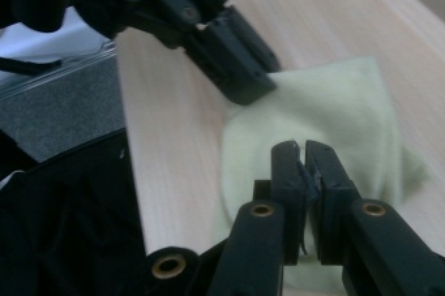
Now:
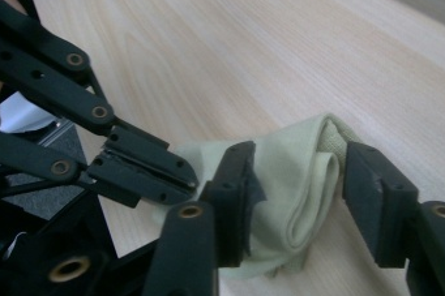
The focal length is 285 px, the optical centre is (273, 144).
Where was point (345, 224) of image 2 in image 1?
hidden
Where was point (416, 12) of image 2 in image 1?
out of view
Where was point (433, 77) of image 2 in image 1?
out of view
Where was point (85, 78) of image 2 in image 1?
moved
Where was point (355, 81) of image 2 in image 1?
[429, 125]
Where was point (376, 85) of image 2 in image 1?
out of view
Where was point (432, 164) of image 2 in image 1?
out of view
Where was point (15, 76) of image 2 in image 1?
moved
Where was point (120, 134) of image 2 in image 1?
moved
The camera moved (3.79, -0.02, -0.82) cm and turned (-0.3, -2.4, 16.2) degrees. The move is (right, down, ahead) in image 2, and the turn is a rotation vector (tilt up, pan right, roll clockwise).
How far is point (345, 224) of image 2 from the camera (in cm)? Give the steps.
In image 1: hidden, so can't triangulate
Estimated depth ≈ 12.6 cm
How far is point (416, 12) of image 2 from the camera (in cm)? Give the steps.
In image 1: out of view, so can't triangulate
Estimated depth ≈ 16.1 cm
